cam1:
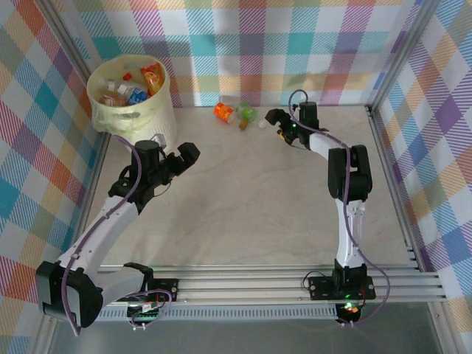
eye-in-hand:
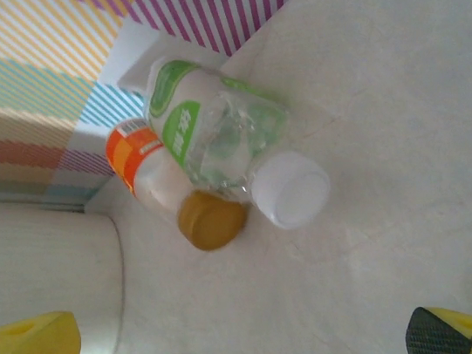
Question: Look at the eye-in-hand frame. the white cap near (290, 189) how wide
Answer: approx. 3.3 cm

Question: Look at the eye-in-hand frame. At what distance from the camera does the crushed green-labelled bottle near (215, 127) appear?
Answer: approx. 17.7 cm

